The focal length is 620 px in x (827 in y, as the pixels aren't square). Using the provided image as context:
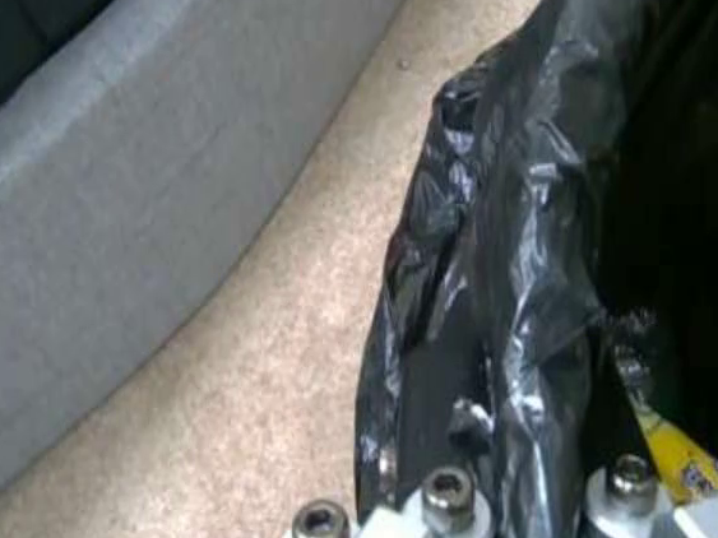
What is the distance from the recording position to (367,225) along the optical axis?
0.527 meters

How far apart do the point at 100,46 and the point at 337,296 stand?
0.209 m

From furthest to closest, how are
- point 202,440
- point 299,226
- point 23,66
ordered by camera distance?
1. point 299,226
2. point 202,440
3. point 23,66

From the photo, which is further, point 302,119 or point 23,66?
point 302,119

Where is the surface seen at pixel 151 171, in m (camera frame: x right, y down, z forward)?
(-0.144, -0.050, 0.451)

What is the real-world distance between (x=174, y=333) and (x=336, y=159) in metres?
0.183

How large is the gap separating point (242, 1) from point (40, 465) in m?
0.310

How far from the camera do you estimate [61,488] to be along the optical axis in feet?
1.572

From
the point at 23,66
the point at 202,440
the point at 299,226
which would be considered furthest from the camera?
the point at 299,226

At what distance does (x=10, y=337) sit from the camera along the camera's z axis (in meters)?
0.434

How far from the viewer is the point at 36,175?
397 mm

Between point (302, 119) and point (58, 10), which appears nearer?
point (58, 10)

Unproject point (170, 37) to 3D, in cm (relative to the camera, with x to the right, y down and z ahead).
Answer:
(-12.1, -11.2, 42.3)

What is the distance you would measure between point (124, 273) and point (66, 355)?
62 millimetres

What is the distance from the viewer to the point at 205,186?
490 millimetres

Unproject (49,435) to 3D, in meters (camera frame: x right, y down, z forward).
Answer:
(-0.240, 0.098, 0.492)

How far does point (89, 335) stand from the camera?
47.3 cm

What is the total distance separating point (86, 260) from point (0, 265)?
5.2 cm

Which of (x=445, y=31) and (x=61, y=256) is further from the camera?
(x=445, y=31)

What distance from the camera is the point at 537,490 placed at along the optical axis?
0.090 metres

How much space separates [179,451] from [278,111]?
0.718ft

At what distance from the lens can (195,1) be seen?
0.424m

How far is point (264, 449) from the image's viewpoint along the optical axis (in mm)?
449
